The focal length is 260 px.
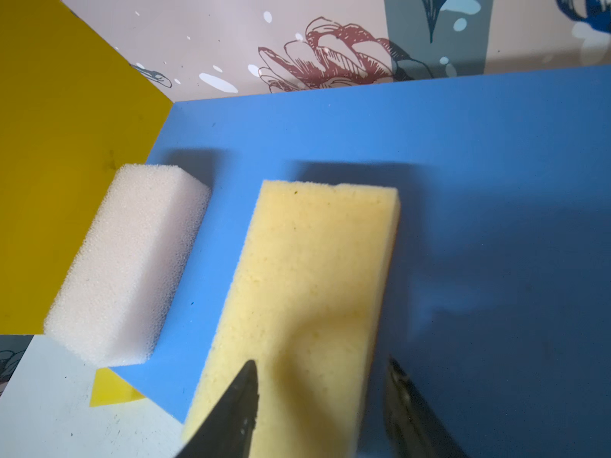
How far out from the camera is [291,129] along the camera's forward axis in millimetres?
172

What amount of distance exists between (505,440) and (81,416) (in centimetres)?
50.0

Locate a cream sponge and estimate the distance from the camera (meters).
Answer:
[128, 262], 0.157 meters

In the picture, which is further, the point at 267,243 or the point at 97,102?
the point at 97,102

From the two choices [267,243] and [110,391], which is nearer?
[267,243]

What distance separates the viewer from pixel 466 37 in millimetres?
217

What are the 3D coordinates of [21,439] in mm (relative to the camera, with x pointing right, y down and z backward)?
(-414, 288, -407)

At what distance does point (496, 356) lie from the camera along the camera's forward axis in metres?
0.090

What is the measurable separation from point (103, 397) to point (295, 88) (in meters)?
0.443

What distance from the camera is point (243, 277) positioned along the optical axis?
0.125 m

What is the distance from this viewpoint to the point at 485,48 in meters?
0.217

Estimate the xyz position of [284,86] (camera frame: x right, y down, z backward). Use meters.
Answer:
(-0.028, -0.188, -0.362)

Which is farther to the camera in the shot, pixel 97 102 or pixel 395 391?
pixel 97 102

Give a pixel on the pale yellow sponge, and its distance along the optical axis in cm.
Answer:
(304, 278), 11.1 cm

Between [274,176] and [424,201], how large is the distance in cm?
9.1

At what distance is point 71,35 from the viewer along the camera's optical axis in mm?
183

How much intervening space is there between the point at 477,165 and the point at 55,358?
0.614m

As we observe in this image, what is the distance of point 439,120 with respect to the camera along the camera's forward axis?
0.128 meters

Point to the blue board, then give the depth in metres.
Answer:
(510, 158), 0.108 metres

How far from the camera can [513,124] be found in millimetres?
112
